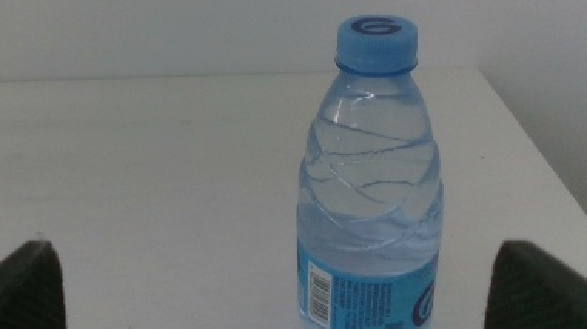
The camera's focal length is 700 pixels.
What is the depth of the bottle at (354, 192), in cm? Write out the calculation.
Physical size ≈ 5.9 cm
Edge pixels: (299, 192), (442, 192)
Size in pixels = 442 - 299 = 143 px
Depth = focal length · physical size / size in pixels = 700 · 5.9 / 143 = 28.9 cm
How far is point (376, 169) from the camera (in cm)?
27.4
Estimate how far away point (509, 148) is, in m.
0.51
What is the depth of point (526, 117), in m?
0.66
